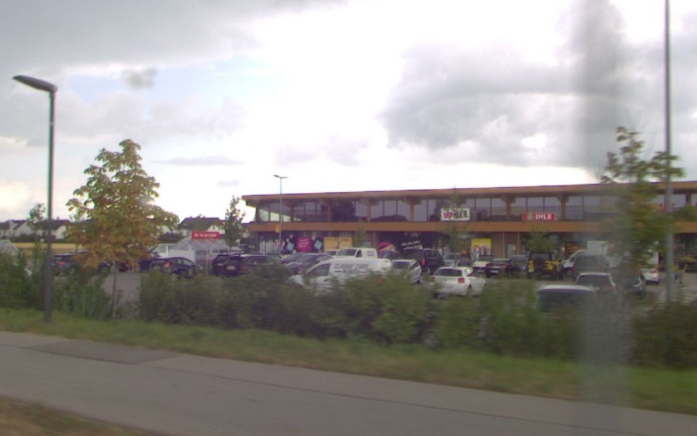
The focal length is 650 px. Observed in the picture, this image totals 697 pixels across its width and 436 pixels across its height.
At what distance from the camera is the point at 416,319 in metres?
11.3

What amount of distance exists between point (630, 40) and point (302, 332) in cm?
1248

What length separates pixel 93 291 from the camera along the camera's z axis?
17.0 metres

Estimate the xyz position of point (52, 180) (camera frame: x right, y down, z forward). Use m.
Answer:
(-5.06, -0.60, 10.77)

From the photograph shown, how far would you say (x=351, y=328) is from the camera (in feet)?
35.6

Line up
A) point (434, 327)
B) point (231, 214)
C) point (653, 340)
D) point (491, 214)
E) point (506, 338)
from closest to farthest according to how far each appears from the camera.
point (653, 340) < point (506, 338) < point (434, 327) < point (231, 214) < point (491, 214)

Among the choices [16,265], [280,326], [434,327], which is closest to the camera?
[434,327]

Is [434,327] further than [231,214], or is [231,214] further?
[231,214]

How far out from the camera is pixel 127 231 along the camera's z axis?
16924 millimetres

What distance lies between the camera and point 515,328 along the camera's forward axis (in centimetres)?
1079

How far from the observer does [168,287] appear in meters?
15.1

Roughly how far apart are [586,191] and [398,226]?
19.3 metres

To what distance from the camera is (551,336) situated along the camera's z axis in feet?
34.0

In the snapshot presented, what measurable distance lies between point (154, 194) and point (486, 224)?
51.9 metres

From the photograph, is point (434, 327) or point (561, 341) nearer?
point (561, 341)

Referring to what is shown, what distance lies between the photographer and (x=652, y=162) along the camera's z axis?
12.5 m

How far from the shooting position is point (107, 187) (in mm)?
17689

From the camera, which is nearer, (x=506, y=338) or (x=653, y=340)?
(x=653, y=340)

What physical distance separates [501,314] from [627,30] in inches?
369

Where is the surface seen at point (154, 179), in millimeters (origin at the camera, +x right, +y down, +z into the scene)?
(-5619, -1062, 18363)

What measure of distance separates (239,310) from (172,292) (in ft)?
7.92

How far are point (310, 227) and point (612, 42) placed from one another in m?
74.7

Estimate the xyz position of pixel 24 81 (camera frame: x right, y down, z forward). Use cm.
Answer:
(-535, -216, 1036)
